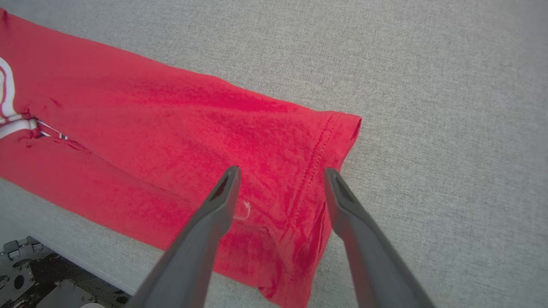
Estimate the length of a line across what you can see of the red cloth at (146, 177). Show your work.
Actual span ≈ 14.1 cm
Edges: (129, 236), (180, 69)
Apparent span = √((180 - 129)² + (236 - 69)²) = 175 px
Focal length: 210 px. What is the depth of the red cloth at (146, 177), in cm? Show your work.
Distance from the camera = focal length · actual span / apparent span = 210 · 14.1 / 175 = 16.9 cm
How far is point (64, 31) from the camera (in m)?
0.227
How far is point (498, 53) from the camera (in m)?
0.167
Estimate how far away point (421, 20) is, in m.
0.182
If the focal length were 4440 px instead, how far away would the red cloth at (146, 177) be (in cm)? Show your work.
Distance from the camera = focal length · actual span / apparent span = 4440 · 14.1 / 175 = 357.7 cm
